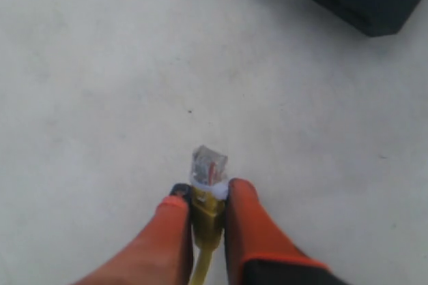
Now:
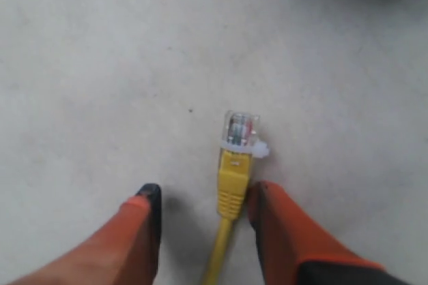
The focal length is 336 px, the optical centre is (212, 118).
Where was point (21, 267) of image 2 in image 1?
[30, 233]
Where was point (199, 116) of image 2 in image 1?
[197, 118]
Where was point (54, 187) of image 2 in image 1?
[69, 165]
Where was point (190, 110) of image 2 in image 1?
[190, 111]
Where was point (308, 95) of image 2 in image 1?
[288, 109]
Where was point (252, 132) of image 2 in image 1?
moved
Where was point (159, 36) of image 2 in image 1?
[171, 49]
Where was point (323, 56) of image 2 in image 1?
[303, 79]
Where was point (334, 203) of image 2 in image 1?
[301, 201]
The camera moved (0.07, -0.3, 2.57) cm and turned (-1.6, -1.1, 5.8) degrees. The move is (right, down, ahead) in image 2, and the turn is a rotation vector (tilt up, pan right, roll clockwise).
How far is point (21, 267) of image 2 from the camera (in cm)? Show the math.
In image 1: (30, 233)
Lens distortion: small
With the camera's turn undone = (30, 233) rotated by (1.6, 1.1, -5.8) degrees = (52, 239)
Shift in x = 52 − 21 = 31 px
Pixels from centre = 52 − 212 = -160 px
Depth = (focal length × move right − pixels from centre × move ahead) / shift = (336 × 0.07 − (-160) × 2.57) / 31 = (23.52 − (-411.2)) / 31 = 434.72 / 31 = 14.0 cm
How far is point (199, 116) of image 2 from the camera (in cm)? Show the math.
In image 1: (197, 118)
Lens distortion: small
With the camera's turn undone = (197, 118) rotated by (1.6, 1.1, -5.8) degrees = (203, 110)
Shift in y = 110 − 116 = -6 px, too small to triangulate
Estimated depth ≈ 12.5 cm
